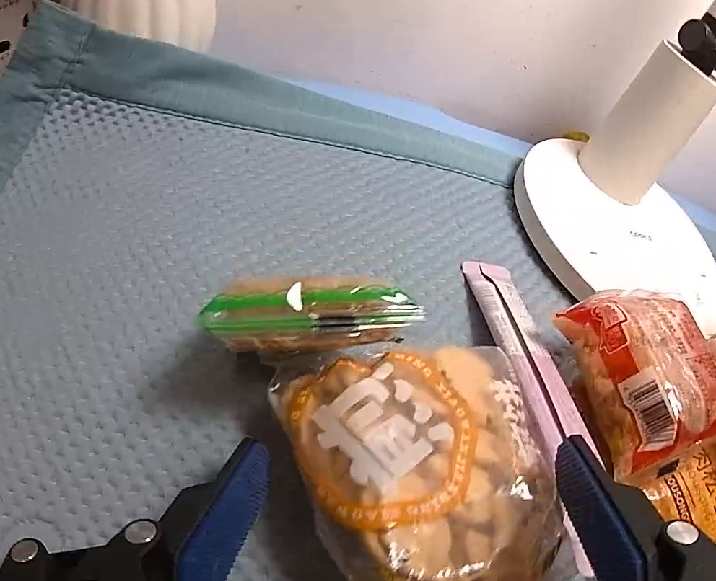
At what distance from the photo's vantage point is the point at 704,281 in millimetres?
213

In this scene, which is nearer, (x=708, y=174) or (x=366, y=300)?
(x=366, y=300)

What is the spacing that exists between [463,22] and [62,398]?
0.942ft

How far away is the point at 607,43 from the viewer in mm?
232

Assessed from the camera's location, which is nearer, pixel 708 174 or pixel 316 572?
pixel 316 572

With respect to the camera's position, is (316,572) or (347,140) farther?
(347,140)

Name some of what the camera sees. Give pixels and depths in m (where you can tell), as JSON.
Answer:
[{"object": "green-wrapped biscuit pack", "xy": [310, 314], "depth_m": 0.108}, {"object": "thin pink sachet", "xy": [526, 365]}, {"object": "quilted blue mat", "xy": [86, 213], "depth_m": 0.165}, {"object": "white lamp", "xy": [627, 228], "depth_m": 0.219}]

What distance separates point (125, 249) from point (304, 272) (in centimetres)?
7.4

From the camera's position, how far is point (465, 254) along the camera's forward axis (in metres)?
0.197

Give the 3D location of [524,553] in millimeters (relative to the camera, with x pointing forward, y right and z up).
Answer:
(91, 40, -65)

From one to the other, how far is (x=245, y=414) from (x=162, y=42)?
0.578 feet

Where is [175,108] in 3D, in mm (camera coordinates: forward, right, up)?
(202, -95, 94)

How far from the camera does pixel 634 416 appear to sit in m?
0.117

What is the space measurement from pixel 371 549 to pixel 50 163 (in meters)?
0.210

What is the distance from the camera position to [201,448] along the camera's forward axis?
0.127m

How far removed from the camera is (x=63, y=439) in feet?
0.383

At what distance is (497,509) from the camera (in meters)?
0.096

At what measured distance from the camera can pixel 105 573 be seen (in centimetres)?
5.7
